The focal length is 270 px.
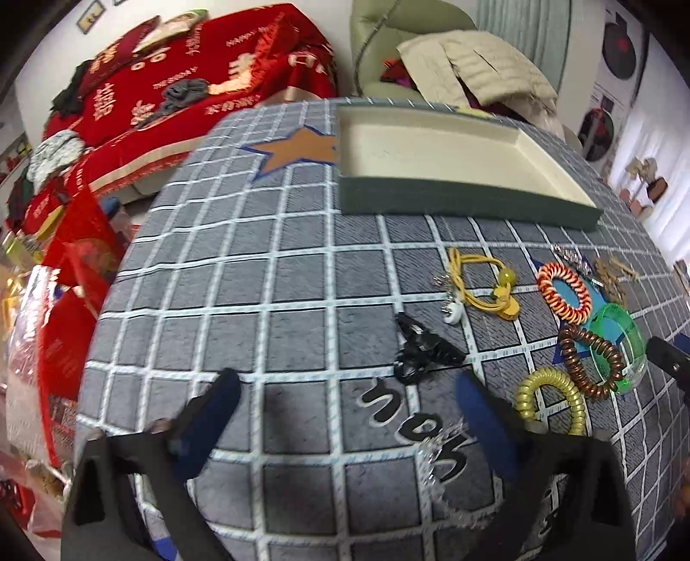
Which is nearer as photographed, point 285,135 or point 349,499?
point 349,499

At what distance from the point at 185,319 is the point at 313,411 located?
3.96 inches

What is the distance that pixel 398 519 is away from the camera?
0.291 ft

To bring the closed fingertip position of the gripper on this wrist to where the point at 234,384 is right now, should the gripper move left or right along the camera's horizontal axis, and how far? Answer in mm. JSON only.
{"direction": "left", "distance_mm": 47}

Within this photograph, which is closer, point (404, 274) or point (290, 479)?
point (290, 479)

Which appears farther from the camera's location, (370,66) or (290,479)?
(370,66)

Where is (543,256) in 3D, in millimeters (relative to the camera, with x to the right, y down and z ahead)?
(165, -33, 179)

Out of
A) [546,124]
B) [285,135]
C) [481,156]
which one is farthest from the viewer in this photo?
[546,124]

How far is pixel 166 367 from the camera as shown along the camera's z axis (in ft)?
0.425

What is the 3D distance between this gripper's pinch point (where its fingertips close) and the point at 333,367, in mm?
8

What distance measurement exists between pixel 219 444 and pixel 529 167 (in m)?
0.436

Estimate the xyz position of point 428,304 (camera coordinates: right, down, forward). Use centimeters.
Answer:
(4.8, 0.5, 15.5)

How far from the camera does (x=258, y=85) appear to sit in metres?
0.784

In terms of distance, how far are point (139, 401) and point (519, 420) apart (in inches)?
7.49

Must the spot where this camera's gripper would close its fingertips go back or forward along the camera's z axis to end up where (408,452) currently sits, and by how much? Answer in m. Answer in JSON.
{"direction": "back", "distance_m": 0.023}

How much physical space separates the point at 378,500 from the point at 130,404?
0.152 metres

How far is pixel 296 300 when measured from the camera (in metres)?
0.157

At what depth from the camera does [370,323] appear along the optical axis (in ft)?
0.484

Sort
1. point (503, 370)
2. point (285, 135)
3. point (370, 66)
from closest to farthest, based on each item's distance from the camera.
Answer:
point (503, 370)
point (285, 135)
point (370, 66)

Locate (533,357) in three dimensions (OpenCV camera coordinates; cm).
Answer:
(11.4, 3.8, 13.2)

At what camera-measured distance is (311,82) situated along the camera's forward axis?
69.8cm

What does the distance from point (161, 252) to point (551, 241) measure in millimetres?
348

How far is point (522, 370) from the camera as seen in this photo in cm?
12.7

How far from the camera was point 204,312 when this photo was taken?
15.1 cm

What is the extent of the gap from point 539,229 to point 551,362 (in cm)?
13.5

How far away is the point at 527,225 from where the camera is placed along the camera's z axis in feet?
0.655

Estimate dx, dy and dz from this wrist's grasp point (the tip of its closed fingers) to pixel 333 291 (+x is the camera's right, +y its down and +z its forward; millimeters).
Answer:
(-8, -37, 30)
